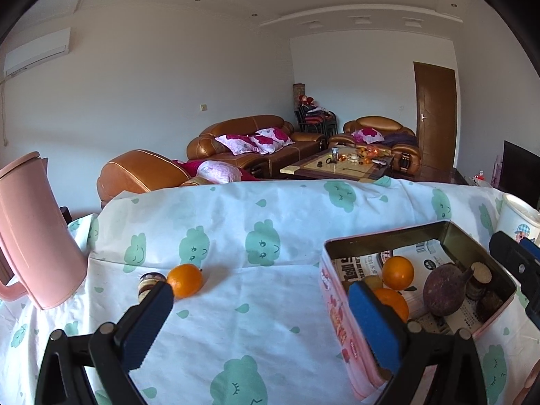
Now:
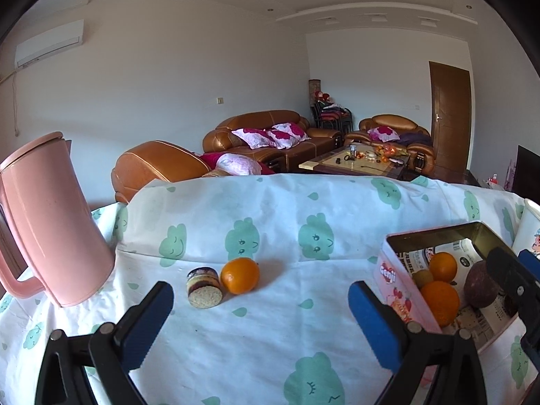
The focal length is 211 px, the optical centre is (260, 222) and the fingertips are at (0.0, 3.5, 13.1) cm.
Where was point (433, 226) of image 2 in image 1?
[392, 228]
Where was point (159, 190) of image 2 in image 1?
[125, 201]
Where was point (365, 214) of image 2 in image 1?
[315, 218]
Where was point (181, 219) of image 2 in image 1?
[142, 228]
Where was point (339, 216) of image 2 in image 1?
[287, 222]
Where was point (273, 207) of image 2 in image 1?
[223, 215]
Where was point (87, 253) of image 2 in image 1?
[63, 261]
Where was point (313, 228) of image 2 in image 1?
[260, 235]
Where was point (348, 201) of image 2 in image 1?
[297, 206]
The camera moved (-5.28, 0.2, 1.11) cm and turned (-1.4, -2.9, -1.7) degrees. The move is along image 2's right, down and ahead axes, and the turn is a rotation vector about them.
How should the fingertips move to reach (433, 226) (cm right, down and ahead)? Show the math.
Match in image 1: (392, 228)
Lens distortion: too large to triangulate
Depth ≈ 22.1 cm
Right of the camera ≈ 24.2 cm
Down from the camera ≈ 0.5 cm
From the fingertips = (right, down, depth) - fingertips = (24.2, 0.5, 22.1) - (0.0, 3.5, 13.1) = (24.2, -3.0, 9.0) cm
Would the fingertips close on that exact spot? no
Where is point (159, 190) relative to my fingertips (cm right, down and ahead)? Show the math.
Match in image 1: (125, 201)
Lens distortion: too large to triangulate
Depth ≈ 29.9 cm
Right of the camera ≈ -15.6 cm
Down from the camera ≈ -5.1 cm
From the fingertips = (right, down, depth) - fingertips = (-15.6, -5.1, 29.9) - (0.0, 3.5, 13.1) = (-15.6, -8.6, 16.8) cm
Would the fingertips close on that exact spot? no
